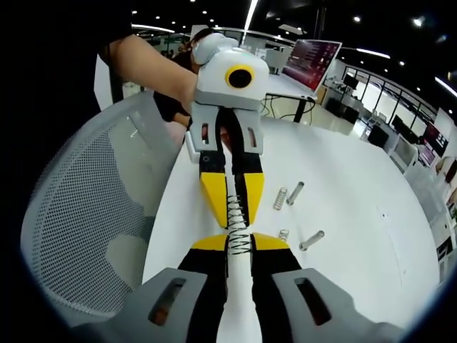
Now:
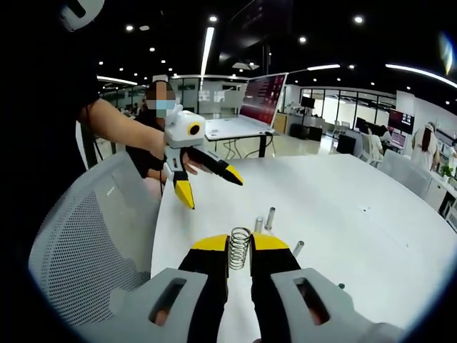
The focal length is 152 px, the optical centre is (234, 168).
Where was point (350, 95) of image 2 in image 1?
[393, 90]
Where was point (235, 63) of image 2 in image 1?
[282, 24]
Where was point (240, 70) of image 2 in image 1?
[287, 32]
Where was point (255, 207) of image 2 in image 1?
[282, 176]
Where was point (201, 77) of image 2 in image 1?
[243, 32]
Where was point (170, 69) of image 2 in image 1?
[211, 20]
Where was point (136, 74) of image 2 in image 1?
[174, 22]
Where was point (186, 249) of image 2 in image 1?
[198, 207]
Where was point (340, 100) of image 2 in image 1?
[382, 91]
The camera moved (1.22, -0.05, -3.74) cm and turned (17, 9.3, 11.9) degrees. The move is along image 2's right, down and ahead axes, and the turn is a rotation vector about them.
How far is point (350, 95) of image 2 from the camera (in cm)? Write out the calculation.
Same point in image 1: (393, 90)
Lens distortion: too large to triangulate
Estimated depth ~ 394.3 cm
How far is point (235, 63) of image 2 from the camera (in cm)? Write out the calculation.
Same point in image 1: (282, 24)
Lens distortion: too large to triangulate
Estimated depth ~ 448.9 cm
